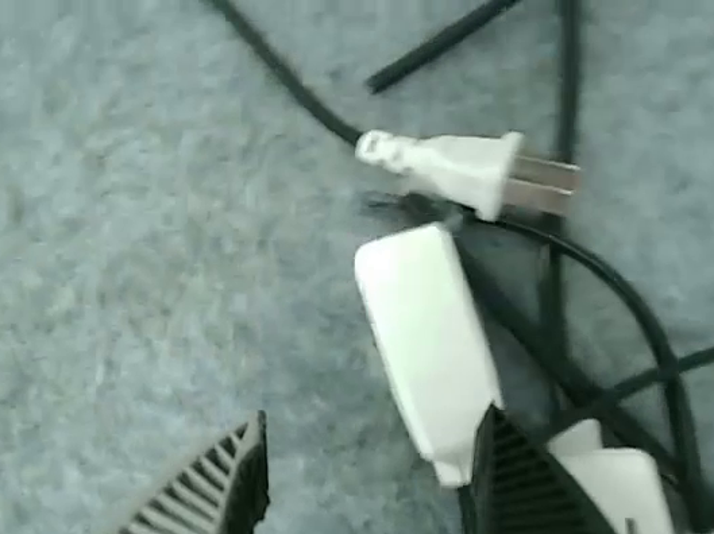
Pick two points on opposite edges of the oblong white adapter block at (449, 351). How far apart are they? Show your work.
True span: about 2.2 cm
Opposite edges: (387, 373), (488, 339)
Span in the image = sqrt((488 - 387)^2 + (373 - 339)^2) = 107 px
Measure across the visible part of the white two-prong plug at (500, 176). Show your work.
True span: about 4.3 cm
Opposite edges: (396, 175), (577, 178)
Span in the image = sqrt((577 - 396)^2 + (178 - 175)^2) = 181 px
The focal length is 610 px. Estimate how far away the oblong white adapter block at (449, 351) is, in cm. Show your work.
Depth = focal length * true span / span in the image = 610 * 2.2 / 107 = 12.5 cm
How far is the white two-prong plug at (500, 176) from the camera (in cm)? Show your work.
Depth = focal length * true span / span in the image = 610 * 4.3 / 181 = 14.5 cm
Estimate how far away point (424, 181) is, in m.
0.149
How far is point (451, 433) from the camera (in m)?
0.123
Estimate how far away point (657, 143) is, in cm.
15.6
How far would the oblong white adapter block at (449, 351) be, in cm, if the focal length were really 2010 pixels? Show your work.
Depth = focal length * true span / span in the image = 2010 * 2.2 / 107 = 41.3 cm
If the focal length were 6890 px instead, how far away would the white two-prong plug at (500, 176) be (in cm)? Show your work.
Depth = focal length * true span / span in the image = 6890 * 4.3 / 181 = 163.7 cm
